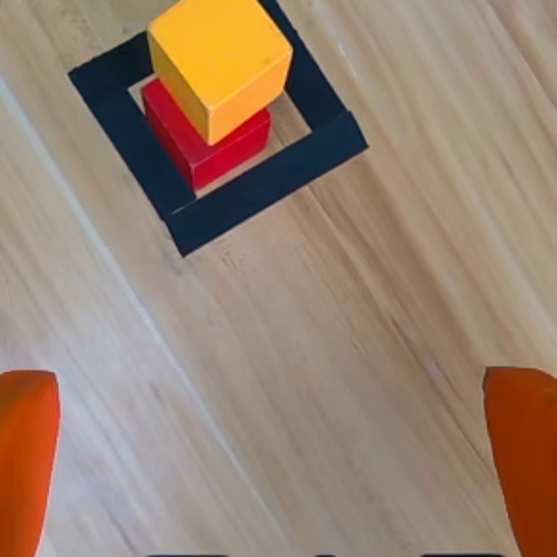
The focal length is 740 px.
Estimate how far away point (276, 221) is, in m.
0.347
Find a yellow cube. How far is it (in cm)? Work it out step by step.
Pixel: (219, 55)
Edge pixels: (179, 2), (259, 109)
Span in the image = sqrt((259 - 179)^2 + (109 - 2)^2) = 134 px
Physical span ≈ 4.9 cm
Depth = focal length * physical span / span in the image = 740 * 4.9 / 134 = 27.1 cm
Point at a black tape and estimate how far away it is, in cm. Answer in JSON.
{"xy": [195, 219], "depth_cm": 34.5}
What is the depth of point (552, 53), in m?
0.355
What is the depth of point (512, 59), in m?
0.354
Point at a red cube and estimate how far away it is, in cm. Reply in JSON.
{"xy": [202, 163], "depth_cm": 31.4}
